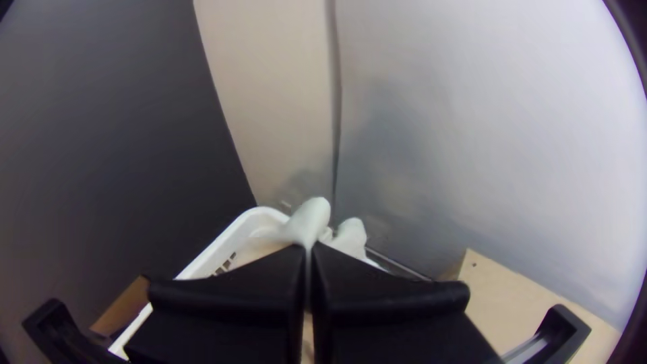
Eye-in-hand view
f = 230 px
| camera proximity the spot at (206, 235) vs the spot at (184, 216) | the spot at (184, 216) |
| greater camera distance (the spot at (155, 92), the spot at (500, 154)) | the spot at (155, 92) |
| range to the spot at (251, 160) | 1021 mm |
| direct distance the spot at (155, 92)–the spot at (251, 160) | 519 mm |
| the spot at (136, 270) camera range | 818 mm |
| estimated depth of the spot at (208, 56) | 743 mm |
